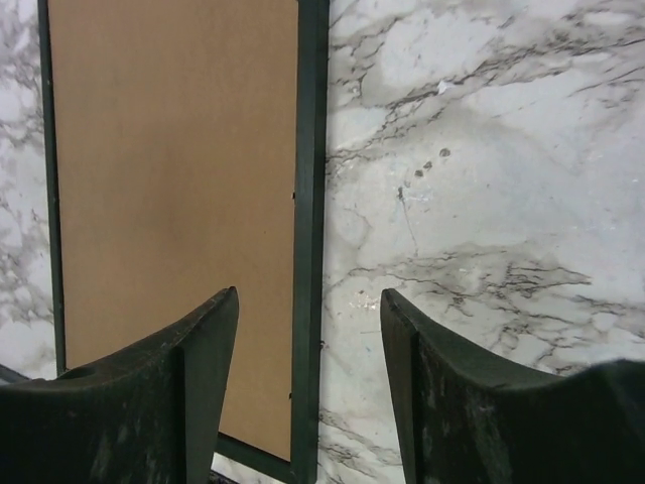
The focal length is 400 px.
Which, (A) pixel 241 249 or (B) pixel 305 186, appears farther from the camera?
(A) pixel 241 249

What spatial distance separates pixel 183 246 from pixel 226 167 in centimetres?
8.0

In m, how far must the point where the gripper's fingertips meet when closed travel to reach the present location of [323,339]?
0.142

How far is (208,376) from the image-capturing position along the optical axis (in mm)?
104

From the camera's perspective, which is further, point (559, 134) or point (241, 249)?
point (241, 249)

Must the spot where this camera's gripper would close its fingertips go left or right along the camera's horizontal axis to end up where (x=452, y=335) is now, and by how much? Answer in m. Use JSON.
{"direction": "right", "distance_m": 0.037}

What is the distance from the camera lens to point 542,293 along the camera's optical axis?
21.1 centimetres

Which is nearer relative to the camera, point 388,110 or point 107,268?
point 388,110

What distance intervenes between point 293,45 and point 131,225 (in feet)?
0.725

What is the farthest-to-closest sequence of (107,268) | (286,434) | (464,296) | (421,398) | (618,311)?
1. (107,268)
2. (286,434)
3. (464,296)
4. (618,311)
5. (421,398)

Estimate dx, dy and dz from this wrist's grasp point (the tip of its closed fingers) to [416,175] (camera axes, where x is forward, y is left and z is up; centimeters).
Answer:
(9.0, -6.1, 6.1)

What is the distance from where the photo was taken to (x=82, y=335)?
0.427 metres

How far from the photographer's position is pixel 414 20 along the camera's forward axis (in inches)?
9.10

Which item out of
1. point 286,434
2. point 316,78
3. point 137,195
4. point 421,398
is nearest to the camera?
point 421,398

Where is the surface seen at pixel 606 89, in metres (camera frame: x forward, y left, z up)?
(0.189, -0.136, 0.075)

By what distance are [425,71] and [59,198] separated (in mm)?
403

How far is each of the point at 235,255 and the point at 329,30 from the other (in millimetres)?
172

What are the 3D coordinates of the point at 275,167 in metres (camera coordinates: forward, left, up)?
(0.278, 0.035, 0.054)

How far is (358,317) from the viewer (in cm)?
26.6

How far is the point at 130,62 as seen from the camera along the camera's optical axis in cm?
34.5

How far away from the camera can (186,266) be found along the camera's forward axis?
13.05 inches

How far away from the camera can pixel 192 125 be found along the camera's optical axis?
314mm

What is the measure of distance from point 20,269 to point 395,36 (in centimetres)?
52.9

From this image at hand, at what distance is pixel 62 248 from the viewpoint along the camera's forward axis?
433 mm

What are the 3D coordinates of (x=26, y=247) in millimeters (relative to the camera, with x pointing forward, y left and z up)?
(486, 372, -3)

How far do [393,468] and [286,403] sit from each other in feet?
0.284

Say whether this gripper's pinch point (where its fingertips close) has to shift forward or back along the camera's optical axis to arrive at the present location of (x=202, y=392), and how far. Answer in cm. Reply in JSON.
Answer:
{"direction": "back", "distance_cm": 5.0}
